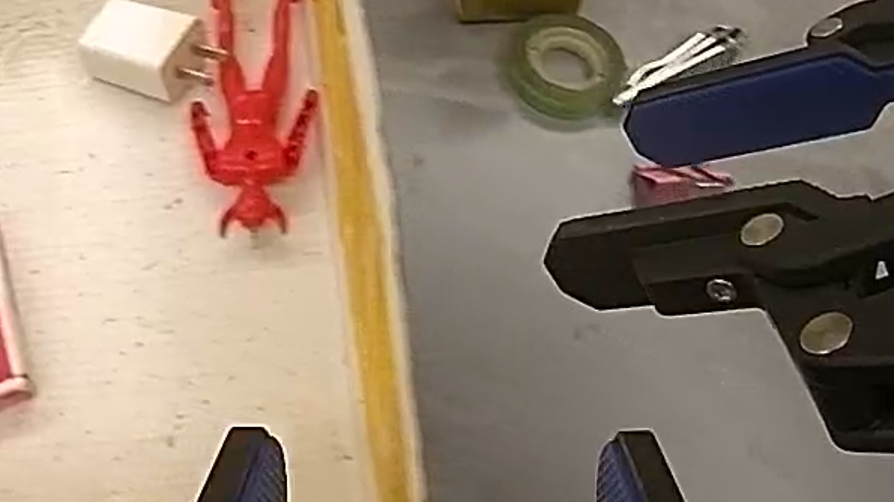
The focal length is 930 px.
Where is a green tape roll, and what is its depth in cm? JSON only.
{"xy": [568, 72], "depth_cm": 37.6}
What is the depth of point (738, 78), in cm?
17.3
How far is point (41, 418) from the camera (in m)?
0.279
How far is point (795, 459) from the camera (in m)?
0.300
